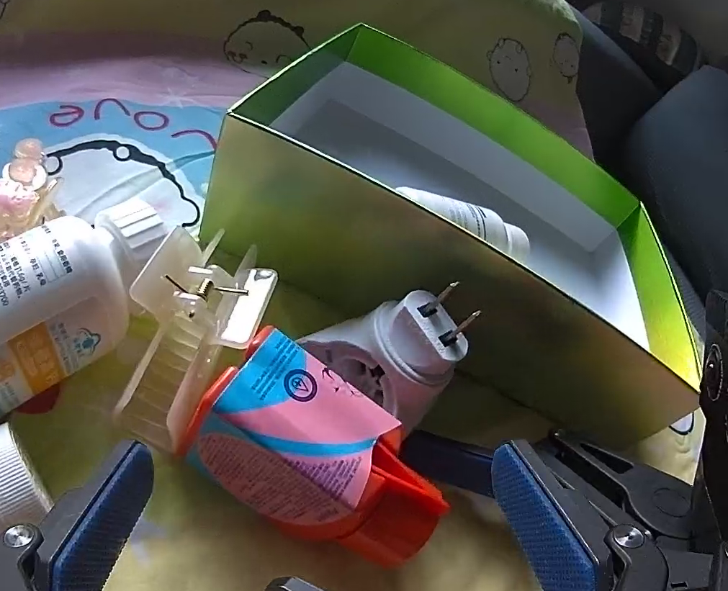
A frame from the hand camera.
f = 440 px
Query: What depth does the camera see the spot at pixel (551, 307) at?
1. 0.05 meters
2. 0.17 meters
3. 0.02 meters
4. 0.09 meters
Result: 2
Query: Which is more close to camera, the spot at pixel (385, 582) or the spot at pixel (109, 29)?
1. the spot at pixel (385, 582)
2. the spot at pixel (109, 29)
Result: 1
Query: Depth ordering question: the spot at pixel (459, 435) in front of the spot at pixel (440, 96) relative to the camera?
1. Yes
2. No
Result: 1
Query: how far away is the spot at pixel (212, 79) from the camera in this shot
1. 0.29 meters
2. 0.14 meters
3. 0.60 meters
Result: 1
Query: From the camera, how far is the spot at pixel (67, 163)?
1. 0.09 meters
2. 0.04 meters
3. 0.02 meters
4. 0.19 meters
Result: 4
Query: how far apart the spot at pixel (67, 163) and the spot at pixel (440, 96)
1. 0.26 meters
2. 0.14 meters
3. 0.47 meters
Result: 1
